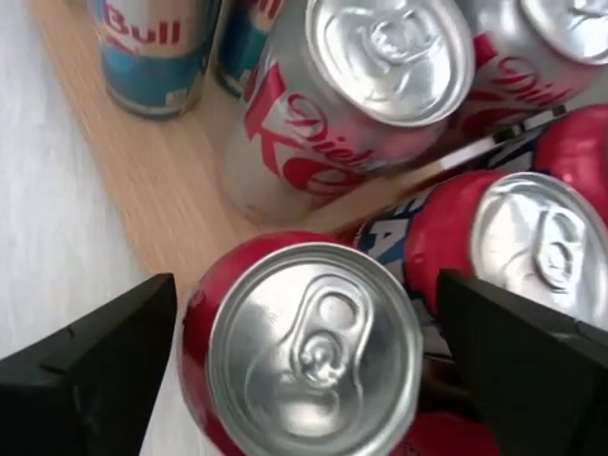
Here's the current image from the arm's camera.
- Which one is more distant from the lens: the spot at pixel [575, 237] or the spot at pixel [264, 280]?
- The spot at pixel [575, 237]
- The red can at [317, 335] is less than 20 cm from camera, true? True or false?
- True
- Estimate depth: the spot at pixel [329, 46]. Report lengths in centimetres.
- Approximately 12 cm
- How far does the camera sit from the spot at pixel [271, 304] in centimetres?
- Approximately 9 cm
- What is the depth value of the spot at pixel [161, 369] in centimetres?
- Approximately 9 cm
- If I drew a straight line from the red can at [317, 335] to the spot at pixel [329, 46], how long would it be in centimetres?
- Approximately 8 cm
